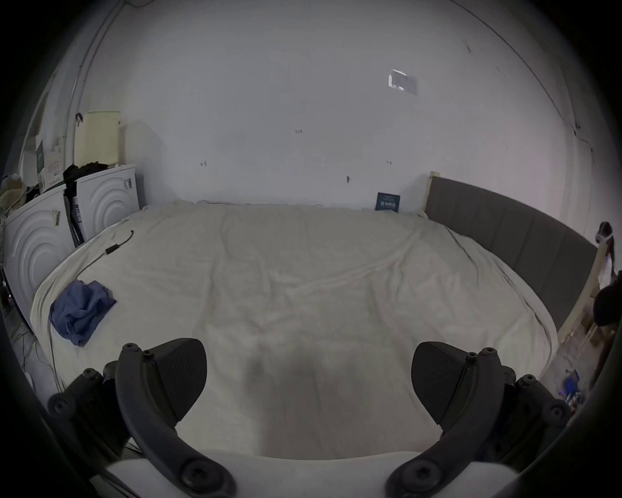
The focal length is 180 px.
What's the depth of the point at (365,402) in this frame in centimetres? approx. 18.7 cm
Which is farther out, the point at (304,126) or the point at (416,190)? the point at (416,190)
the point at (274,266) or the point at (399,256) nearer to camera the point at (274,266)
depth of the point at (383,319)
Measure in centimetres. approx. 32.9 cm
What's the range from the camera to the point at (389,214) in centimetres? approx. 107.3 cm
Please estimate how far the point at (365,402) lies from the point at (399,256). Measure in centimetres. approx. 45.6 cm
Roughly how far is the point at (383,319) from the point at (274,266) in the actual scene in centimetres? approx. 28.1 cm
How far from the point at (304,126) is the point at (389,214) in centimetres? approx. 75.7 cm
